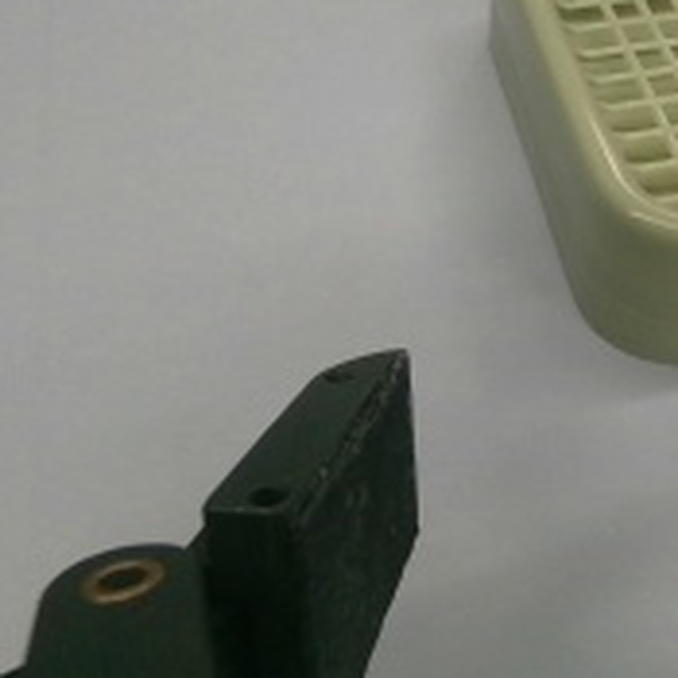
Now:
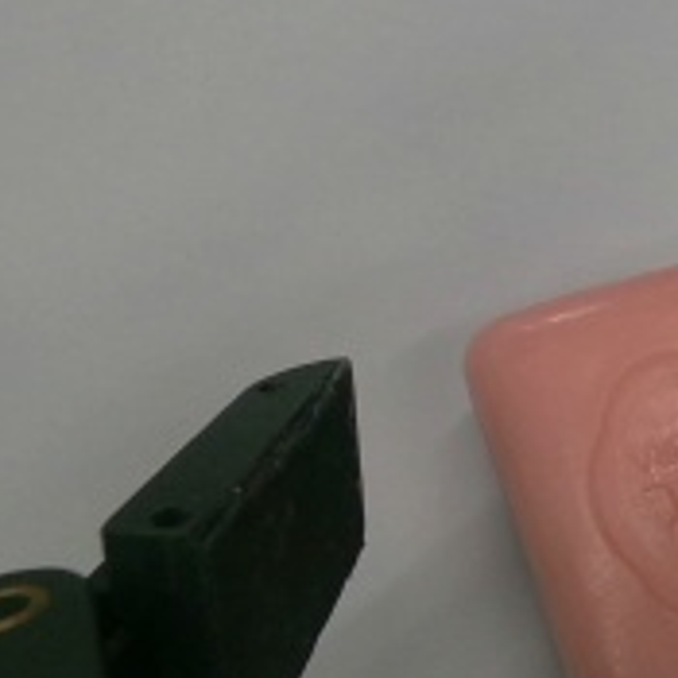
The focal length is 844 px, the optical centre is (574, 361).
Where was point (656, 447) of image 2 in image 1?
out of view
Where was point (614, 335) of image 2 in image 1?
out of view
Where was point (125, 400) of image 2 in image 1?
out of view
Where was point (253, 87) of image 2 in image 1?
out of view
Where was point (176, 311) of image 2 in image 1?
out of view
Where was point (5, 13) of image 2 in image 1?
out of view
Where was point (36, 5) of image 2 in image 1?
out of view
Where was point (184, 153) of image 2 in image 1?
out of view
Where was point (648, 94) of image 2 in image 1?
out of view
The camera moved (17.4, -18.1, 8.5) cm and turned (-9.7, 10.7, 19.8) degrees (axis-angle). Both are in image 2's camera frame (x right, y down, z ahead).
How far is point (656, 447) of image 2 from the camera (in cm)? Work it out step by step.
Match in image 1: out of view, so can't triangulate
Depth by eye ≈ 12.0 cm
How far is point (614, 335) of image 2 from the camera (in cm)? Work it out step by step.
Match in image 1: out of view, so can't triangulate
Depth by eye ≈ 12.7 cm
